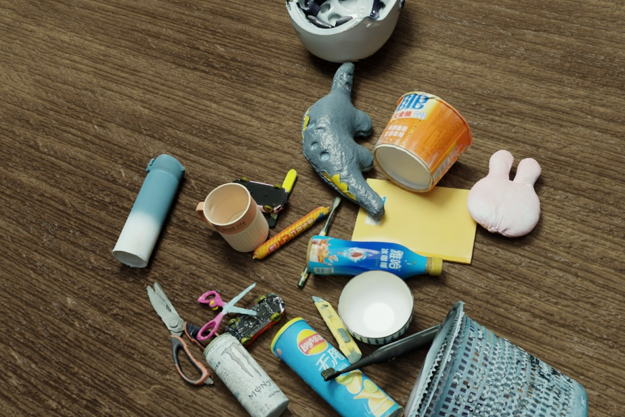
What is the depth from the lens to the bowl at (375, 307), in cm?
97.4
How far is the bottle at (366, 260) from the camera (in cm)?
101.8
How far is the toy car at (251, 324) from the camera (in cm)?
101.8
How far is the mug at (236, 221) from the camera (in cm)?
108.0
